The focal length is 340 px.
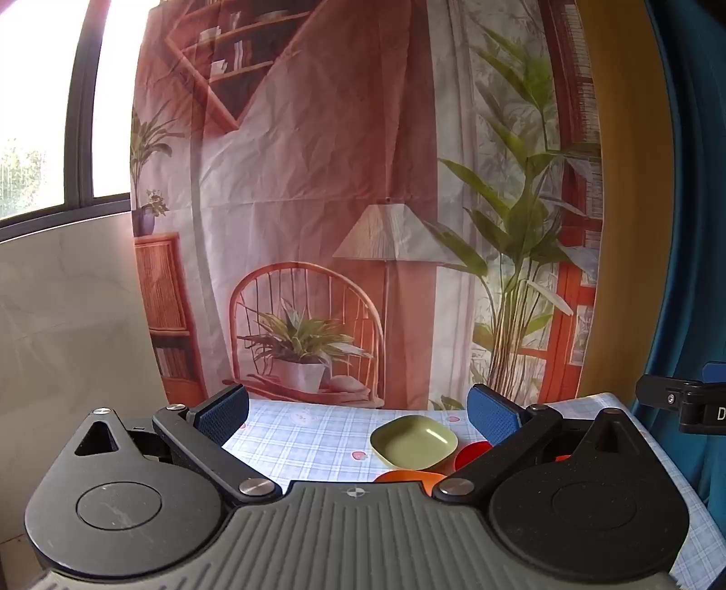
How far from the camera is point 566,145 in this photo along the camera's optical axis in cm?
53.1

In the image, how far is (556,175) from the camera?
556mm

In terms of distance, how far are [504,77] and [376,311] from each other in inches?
22.29

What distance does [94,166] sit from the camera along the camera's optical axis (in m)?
0.878

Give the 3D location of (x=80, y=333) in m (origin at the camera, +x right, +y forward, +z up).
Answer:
(-0.860, 0.814, -0.093)

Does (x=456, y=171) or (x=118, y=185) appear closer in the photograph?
(x=456, y=171)

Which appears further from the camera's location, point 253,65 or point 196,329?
point 196,329

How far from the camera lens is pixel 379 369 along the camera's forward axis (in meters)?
0.776

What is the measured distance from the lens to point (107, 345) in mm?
886

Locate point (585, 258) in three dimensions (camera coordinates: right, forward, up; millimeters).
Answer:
(480, 589, 94)

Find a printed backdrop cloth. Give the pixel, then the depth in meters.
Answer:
[340,204], 0.672 meters

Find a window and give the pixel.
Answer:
(41,114)

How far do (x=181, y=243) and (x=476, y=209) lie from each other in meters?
0.696

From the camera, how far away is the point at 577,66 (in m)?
0.460

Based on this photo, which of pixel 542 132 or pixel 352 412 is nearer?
pixel 542 132

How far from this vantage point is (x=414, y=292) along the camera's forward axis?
0.699m

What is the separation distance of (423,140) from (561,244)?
0.348 m

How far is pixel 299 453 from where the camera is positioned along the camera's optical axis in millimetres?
573

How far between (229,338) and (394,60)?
75.8 centimetres
